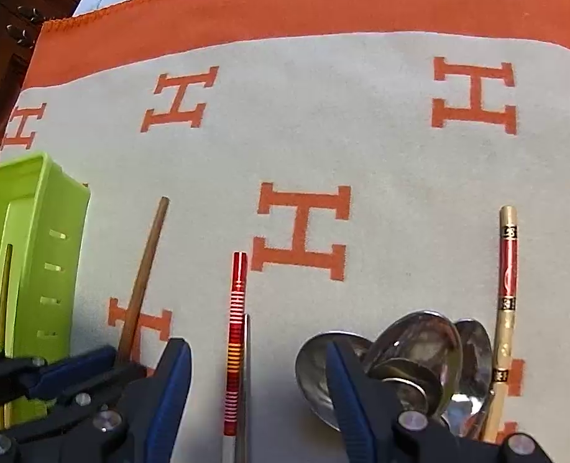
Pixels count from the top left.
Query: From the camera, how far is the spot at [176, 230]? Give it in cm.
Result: 20.1
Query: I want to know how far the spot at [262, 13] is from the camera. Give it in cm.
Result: 22.3
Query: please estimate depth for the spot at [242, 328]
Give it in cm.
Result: 17.6
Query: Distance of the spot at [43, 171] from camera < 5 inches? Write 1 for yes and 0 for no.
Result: 0
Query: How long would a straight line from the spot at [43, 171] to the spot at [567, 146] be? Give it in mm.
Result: 284
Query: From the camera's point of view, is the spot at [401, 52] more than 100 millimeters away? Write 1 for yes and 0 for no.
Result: 1
